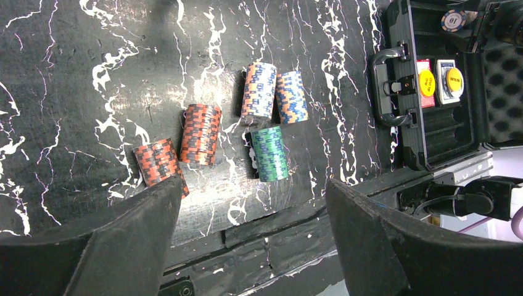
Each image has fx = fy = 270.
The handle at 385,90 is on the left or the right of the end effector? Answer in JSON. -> {"value": "right"}
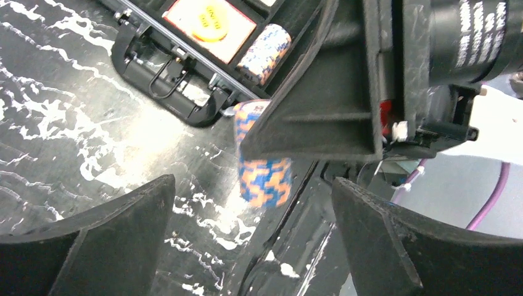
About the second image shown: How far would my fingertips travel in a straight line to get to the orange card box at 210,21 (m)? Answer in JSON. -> {"value_m": 0.232}
